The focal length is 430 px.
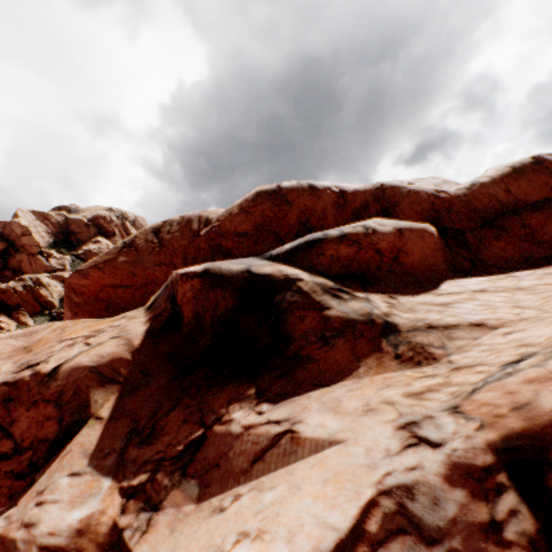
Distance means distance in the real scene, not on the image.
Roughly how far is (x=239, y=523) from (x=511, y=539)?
4522 millimetres

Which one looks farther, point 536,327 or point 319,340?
point 319,340

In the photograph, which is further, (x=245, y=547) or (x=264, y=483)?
(x=264, y=483)

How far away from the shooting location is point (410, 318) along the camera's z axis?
1305 cm

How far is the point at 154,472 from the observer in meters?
10.3

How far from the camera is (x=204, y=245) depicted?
2233 centimetres

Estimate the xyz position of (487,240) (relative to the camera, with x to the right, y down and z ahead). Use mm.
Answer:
(9115, -1391, 19443)

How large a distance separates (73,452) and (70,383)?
285cm

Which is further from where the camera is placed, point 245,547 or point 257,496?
point 257,496

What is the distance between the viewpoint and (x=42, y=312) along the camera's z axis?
60.5 m

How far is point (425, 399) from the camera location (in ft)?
30.6

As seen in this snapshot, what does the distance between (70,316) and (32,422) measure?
50.5 ft

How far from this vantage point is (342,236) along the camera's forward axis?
17.3 metres

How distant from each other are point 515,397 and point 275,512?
4889mm

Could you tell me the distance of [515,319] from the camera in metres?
11.8

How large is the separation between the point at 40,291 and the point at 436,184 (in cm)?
5507

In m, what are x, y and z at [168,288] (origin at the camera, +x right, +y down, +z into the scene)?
(-4.59, 0.62, 18.07)

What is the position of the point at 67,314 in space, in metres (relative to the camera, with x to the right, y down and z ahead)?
(-13.62, 2.58, 27.32)

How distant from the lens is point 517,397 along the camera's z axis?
7845mm

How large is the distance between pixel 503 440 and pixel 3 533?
10732 millimetres

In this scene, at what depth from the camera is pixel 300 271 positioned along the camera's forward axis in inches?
638

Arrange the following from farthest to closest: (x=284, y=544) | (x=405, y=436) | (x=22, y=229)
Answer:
1. (x=22, y=229)
2. (x=405, y=436)
3. (x=284, y=544)

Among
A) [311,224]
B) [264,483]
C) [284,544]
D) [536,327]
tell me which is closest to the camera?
[284,544]
